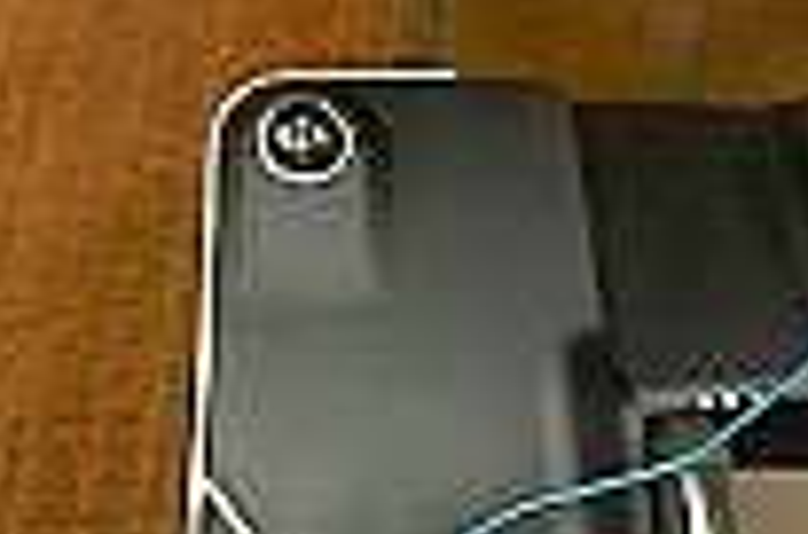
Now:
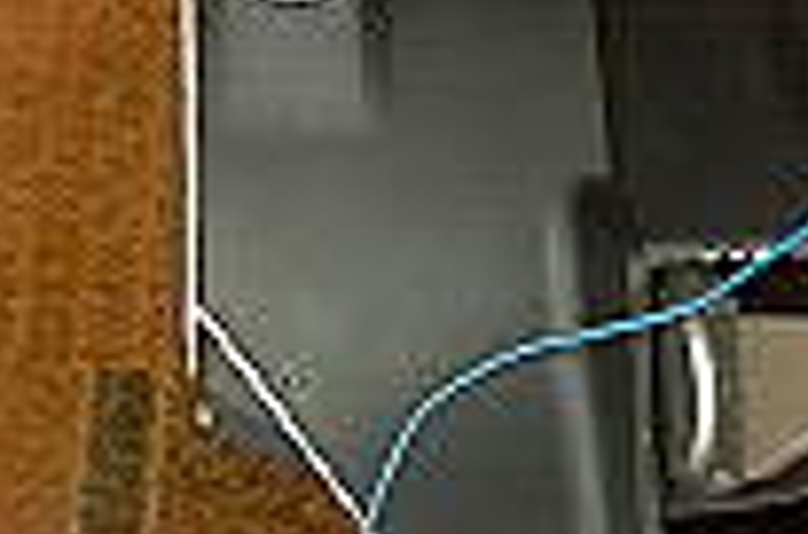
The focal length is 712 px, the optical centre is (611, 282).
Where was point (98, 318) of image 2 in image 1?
[101, 483]
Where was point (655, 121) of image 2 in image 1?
[644, 274]
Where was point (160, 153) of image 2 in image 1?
[174, 318]
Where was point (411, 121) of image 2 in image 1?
[414, 287]
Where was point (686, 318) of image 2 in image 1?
[679, 473]
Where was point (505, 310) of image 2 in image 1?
[504, 467]
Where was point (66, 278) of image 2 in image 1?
[74, 444]
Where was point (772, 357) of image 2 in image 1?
[765, 509]
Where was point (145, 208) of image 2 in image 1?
[154, 373]
